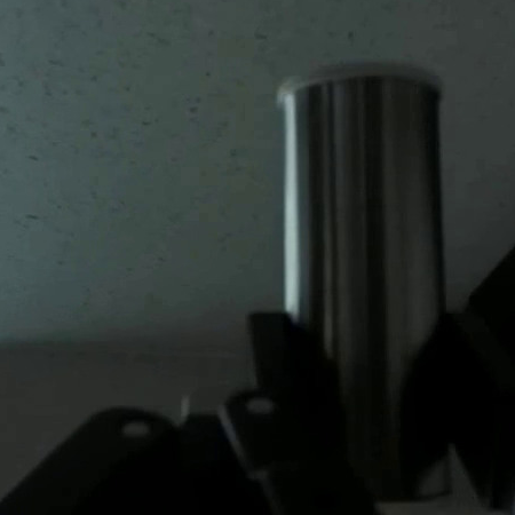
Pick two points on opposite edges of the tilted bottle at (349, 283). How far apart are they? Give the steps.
Actual span ≈ 3.0 cm
Endpoints: (283, 285), (444, 281)
Span in pixels = √((444 - 283)² + (285 - 281)²) = 161 px
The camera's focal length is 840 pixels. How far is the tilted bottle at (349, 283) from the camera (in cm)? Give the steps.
Distance = focal length × actual span / span in pixels = 840 × 3.0 / 161 = 15.7 cm
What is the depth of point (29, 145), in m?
0.36
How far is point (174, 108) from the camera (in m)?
0.34
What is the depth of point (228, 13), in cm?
28.7
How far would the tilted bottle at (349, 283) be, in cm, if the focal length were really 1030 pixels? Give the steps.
Distance = focal length × actual span / span in pixels = 1030 × 3.0 / 161 = 19.2 cm
